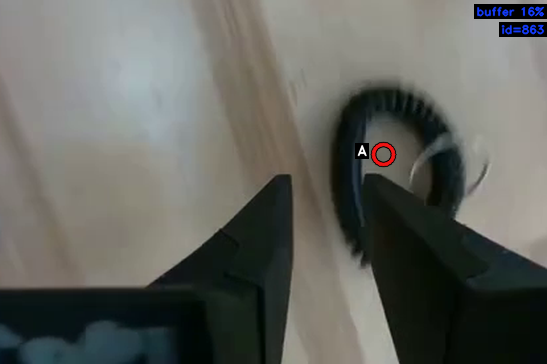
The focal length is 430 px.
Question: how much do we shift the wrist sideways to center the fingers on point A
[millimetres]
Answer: right by 17mm

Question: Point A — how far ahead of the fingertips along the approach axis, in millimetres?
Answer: about 26mm

